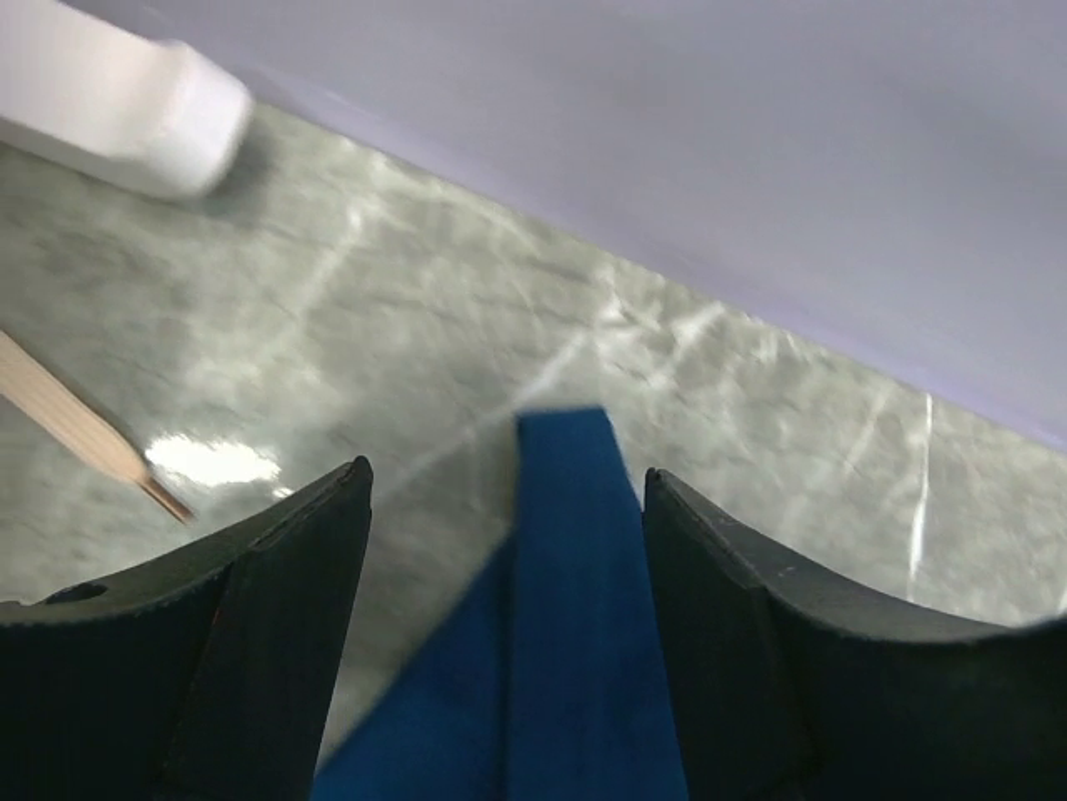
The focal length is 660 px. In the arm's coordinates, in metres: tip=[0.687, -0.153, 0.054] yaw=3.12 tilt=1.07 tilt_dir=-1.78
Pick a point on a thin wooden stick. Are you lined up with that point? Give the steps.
Thin wooden stick: pixel (30, 387)
Where the gripper would land if it went straight down: (477, 485)
Error right in the picture ~ -0.104 m
Error up in the picture ~ 0.020 m
Picture right, in the arm's axes = (cos(yaw), sin(yaw)) = (cos(3.12), sin(3.12)) = (-1.000, 0.022)
Picture up, in the arm's axes = (-sin(yaw), cos(yaw)) = (-0.022, -1.000)
Move = error right * picture right + error up * picture up = -0.104 * (-1.000, 0.022) + 0.020 * (-0.022, -1.000) = (0.104, -0.022) m
Target = tip + move = (0.687, -0.153) + (0.104, -0.022) = (0.791, -0.175) m
Distance to move = sqrt(0.104**2 + (-0.022)**2) = 0.106 m
Lined up (within 0.02 m)? 0.106 >= 0.02, so no
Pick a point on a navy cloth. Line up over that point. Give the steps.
Navy cloth: pixel (530, 700)
Where the gripper would land if it went straight down: (477, 485)
Error right in the picture ~ 0.015 m
Error up in the picture ~ -0.056 m
Picture right, in the arm's axes = (cos(yaw), sin(yaw)) = (cos(3.12), sin(3.12)) = (-1.000, 0.022)
Picture up, in the arm's axes = (-sin(yaw), cos(yaw)) = (-0.022, -1.000)
Move = error right * picture right + error up * picture up = 0.015 * (-1.000, 0.022) + (-0.056) * (-0.022, -1.000) = (-0.014, 0.056) m
Target = tip + move = (0.687, -0.153) + (-0.014, 0.056) = (0.673, -0.097) m
Distance to move = sqrt((-0.014)**2 + 0.056**2) = 0.058 m
Lined up before moving (within 0.02 m)? 0.058 >= 0.02, so no
